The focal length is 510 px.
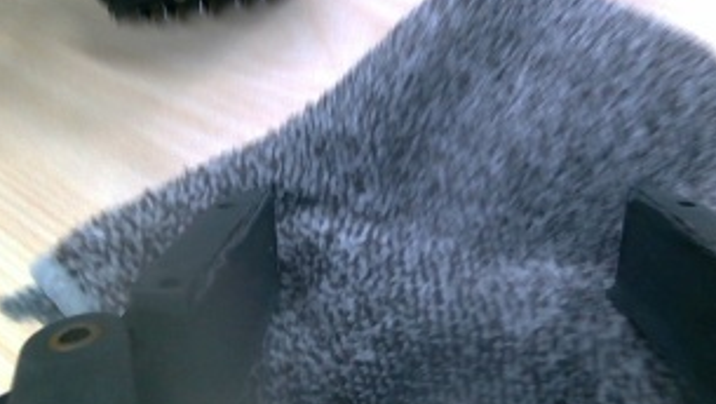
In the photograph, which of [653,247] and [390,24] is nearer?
[653,247]

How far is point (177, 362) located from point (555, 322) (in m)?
0.063

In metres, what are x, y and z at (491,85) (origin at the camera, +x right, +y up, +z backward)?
(0.031, 0.027, -0.114)

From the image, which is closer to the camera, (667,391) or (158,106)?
(667,391)

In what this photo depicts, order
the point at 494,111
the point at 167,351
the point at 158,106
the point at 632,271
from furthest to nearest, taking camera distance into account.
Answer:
the point at 158,106 → the point at 494,111 → the point at 632,271 → the point at 167,351

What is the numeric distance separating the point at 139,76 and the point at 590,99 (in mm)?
129

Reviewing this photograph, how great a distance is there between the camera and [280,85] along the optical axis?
15.1 cm

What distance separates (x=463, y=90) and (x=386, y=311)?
0.175ft

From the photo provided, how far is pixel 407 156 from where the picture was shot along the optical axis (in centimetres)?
11.2

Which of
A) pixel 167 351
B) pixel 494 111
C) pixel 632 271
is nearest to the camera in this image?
pixel 167 351

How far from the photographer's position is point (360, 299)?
0.321 feet

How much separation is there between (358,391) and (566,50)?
8.6cm

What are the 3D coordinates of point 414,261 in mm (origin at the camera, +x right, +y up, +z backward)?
(11, -12, -100)

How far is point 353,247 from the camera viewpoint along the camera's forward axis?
10.3 centimetres

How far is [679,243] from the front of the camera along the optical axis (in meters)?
0.075

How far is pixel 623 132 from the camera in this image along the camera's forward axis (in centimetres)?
10.1

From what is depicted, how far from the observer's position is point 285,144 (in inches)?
4.43

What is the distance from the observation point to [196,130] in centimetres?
14.8

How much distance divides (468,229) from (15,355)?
0.109 m

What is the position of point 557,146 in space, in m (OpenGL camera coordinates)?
(0.042, 0.012, -0.104)

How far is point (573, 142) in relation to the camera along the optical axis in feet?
0.339

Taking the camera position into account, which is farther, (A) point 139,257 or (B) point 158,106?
(B) point 158,106
